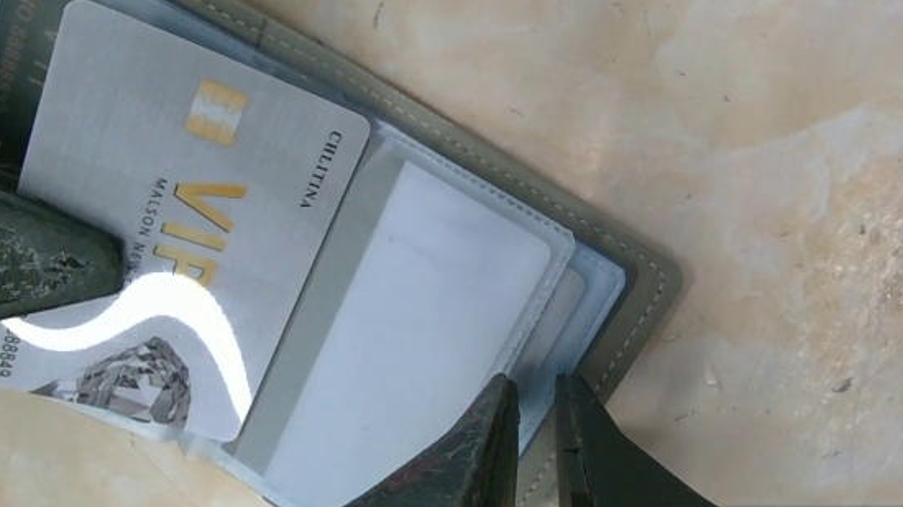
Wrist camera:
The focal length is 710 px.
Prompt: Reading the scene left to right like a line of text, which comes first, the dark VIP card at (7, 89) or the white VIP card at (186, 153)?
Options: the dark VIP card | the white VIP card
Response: the dark VIP card

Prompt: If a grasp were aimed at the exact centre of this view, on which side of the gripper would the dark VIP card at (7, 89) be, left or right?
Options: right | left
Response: left

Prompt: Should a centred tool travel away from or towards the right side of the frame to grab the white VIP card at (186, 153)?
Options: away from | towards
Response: away from

